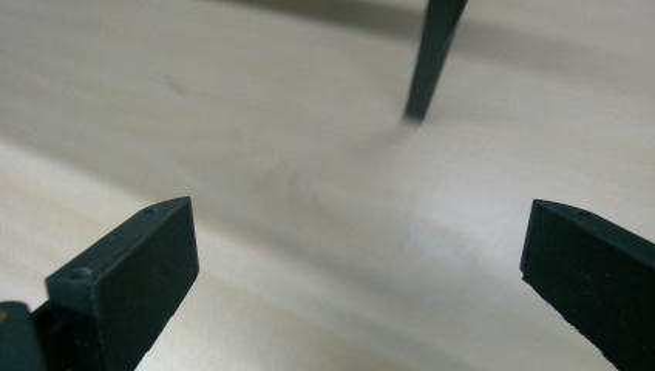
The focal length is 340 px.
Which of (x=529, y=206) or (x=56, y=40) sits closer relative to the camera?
(x=529, y=206)

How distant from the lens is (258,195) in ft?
0.797

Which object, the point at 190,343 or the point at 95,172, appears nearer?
the point at 190,343

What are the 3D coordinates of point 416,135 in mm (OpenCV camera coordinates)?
(71, -40, 268)

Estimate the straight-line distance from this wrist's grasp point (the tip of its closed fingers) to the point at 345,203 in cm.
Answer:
12.8

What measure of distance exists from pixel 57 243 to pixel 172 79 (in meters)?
0.162

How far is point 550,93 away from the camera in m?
0.283

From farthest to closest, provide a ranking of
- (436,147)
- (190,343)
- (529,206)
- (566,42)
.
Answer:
(566,42) → (436,147) → (529,206) → (190,343)

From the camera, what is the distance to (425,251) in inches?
8.75

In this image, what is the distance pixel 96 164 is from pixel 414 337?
0.887 feet

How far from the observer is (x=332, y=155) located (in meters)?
0.259

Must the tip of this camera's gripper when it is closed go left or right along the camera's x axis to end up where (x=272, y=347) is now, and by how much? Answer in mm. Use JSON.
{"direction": "left", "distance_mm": 41}

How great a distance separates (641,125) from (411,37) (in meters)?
0.199

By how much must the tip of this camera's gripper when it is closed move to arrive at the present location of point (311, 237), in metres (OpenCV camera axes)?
(-0.019, 0.029, 0.116)

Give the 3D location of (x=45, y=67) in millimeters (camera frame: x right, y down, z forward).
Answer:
(-269, -113, 318)

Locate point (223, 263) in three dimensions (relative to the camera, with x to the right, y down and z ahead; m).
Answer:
(-0.069, 0.052, 0.222)

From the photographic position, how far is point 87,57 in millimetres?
321

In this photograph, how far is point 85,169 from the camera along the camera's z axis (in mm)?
268

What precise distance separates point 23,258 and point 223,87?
19.4cm

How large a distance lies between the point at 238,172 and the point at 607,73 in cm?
32.5

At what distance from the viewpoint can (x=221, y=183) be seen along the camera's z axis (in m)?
0.249

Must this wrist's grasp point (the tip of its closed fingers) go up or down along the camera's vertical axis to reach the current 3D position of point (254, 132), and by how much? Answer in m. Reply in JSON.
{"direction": "up", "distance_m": 0.050}

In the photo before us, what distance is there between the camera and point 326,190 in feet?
0.801

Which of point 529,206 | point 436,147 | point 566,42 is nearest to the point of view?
point 529,206

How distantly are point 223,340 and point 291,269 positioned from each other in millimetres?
57

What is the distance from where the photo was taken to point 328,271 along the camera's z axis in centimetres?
21.6
